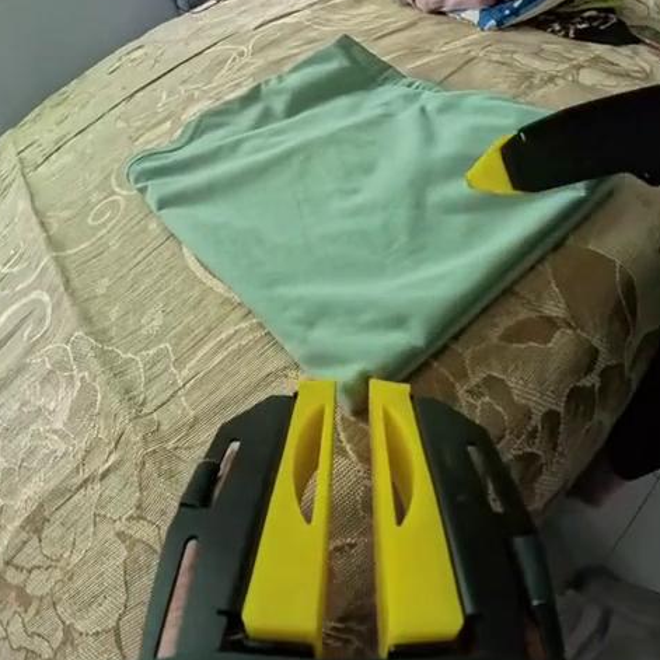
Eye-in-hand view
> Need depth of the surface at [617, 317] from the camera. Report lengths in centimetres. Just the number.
23.4
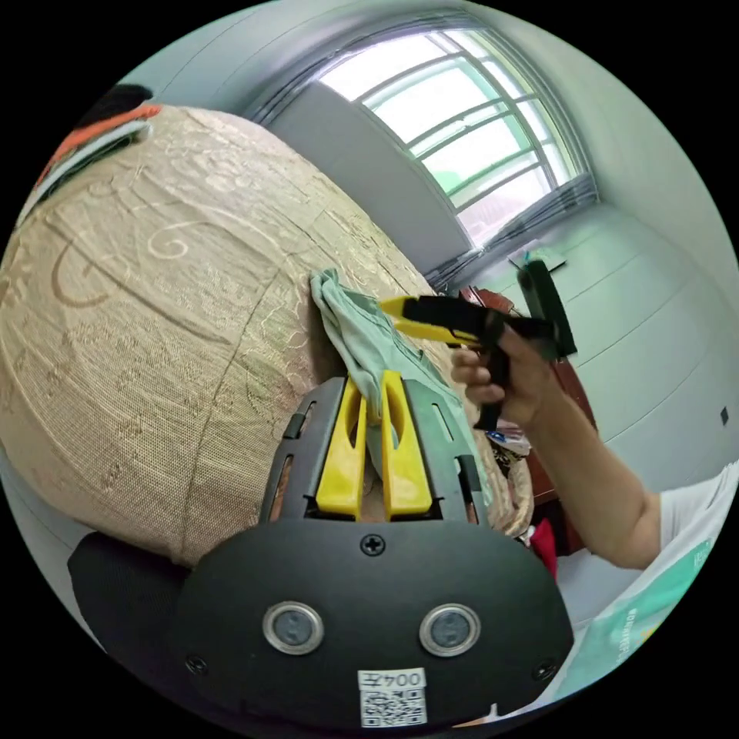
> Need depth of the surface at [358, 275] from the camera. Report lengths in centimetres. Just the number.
59.8
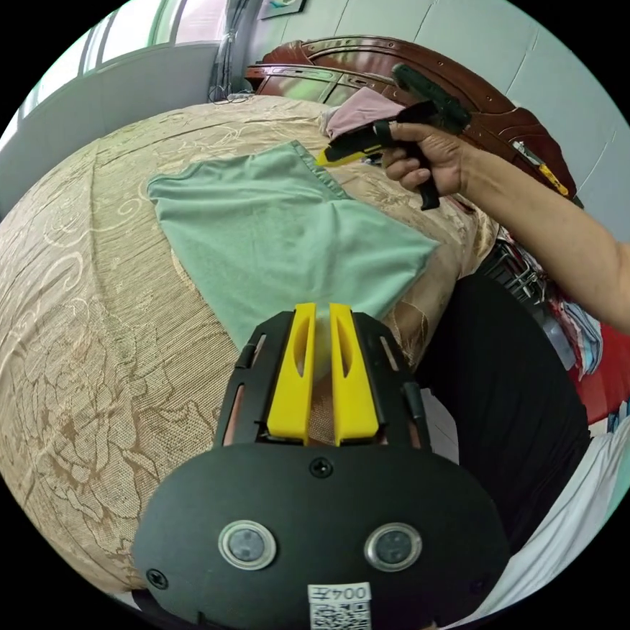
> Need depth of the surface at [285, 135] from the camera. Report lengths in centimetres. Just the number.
56.1
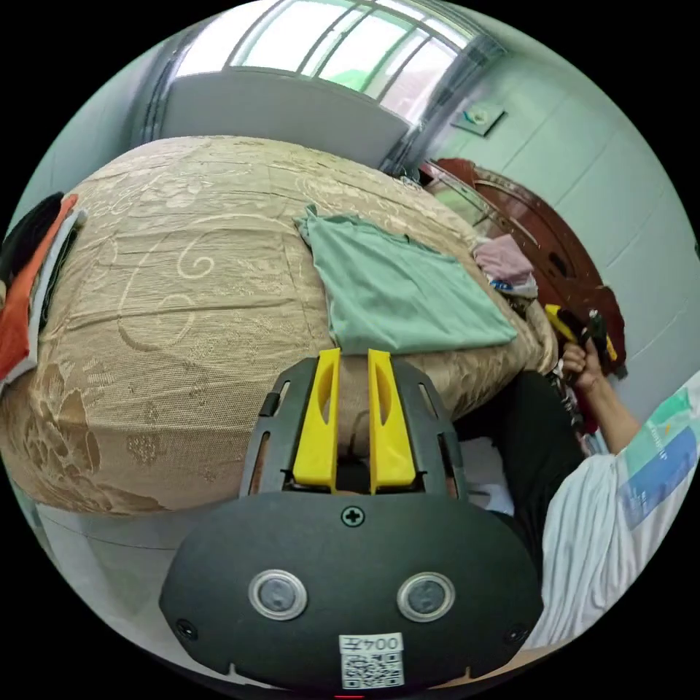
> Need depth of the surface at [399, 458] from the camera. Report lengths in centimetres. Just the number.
6.8
